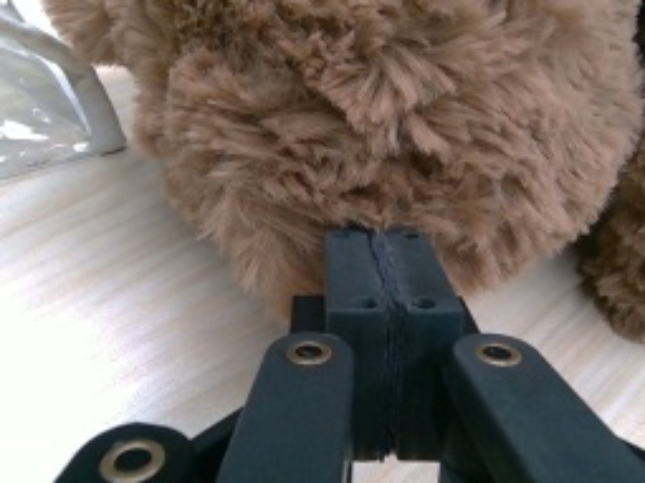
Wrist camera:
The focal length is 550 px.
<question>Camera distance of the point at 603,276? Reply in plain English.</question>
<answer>It's about 192 mm away.</answer>
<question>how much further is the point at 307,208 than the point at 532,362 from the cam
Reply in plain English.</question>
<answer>38 mm.</answer>
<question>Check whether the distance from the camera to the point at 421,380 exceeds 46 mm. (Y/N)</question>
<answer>Y</answer>
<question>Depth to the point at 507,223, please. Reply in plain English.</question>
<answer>I'd say 116 mm.</answer>
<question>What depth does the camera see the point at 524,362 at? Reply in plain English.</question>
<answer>The point at 524,362 sits about 72 mm away.</answer>
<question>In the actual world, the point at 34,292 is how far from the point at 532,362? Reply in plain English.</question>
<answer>Around 142 mm, point to point.</answer>
